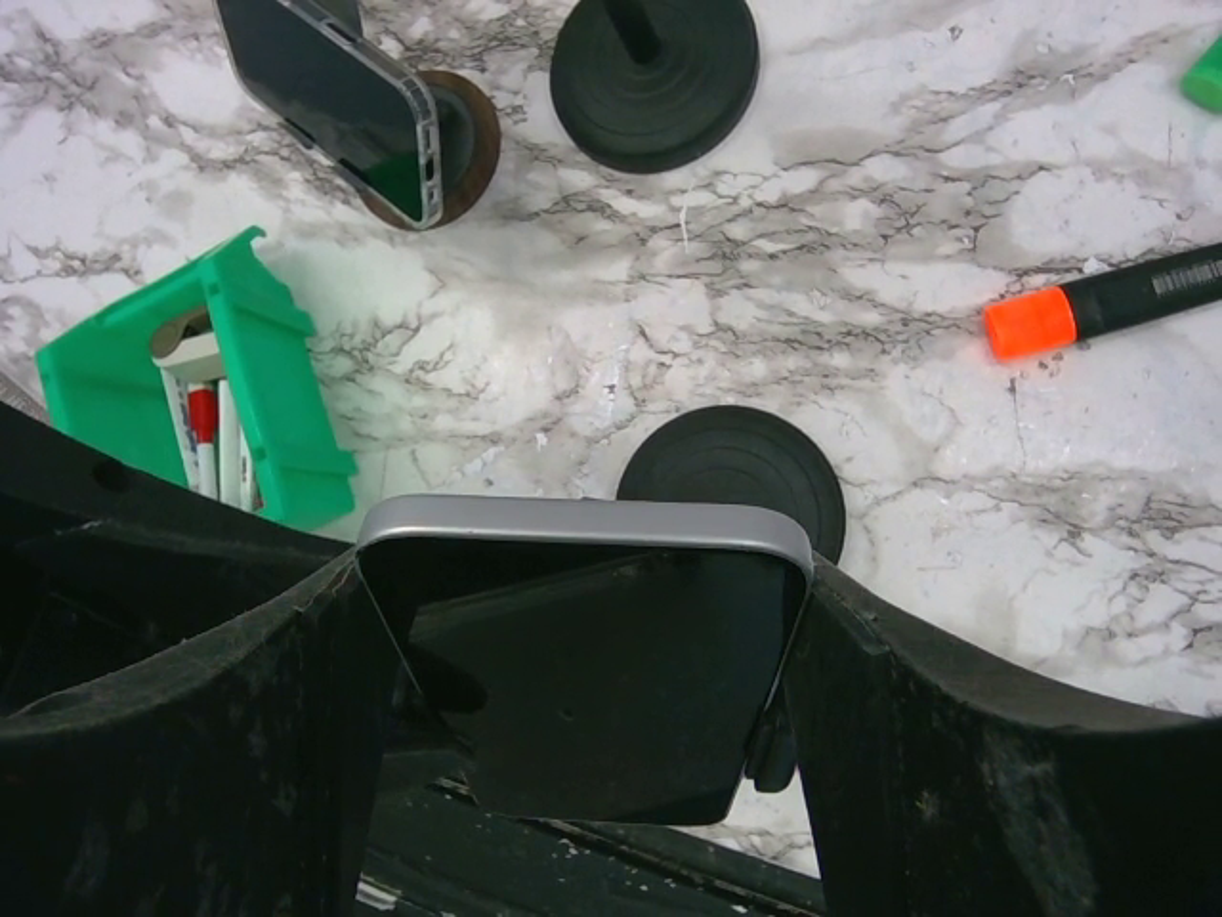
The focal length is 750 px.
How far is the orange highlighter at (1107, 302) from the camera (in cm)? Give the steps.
True size ≈ 2.6 cm
Endpoints: (1099, 273), (1116, 330)
Size in pixels = √((1116 - 1099)² + (330 - 273)²) = 59 px
Depth = focal length · true size / size in pixels = 750 · 2.6 / 59 = 33.1 cm
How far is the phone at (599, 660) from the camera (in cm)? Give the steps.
True size ≈ 6.7 cm
Endpoints: (403, 653), (779, 668)
Size in pixels = √((779 - 403)² + (668 - 653)²) = 376 px
Depth = focal length · true size / size in pixels = 750 · 6.7 / 376 = 13.4 cm
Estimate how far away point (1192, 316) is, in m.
0.331
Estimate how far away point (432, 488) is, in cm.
41.9
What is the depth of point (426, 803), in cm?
40.9
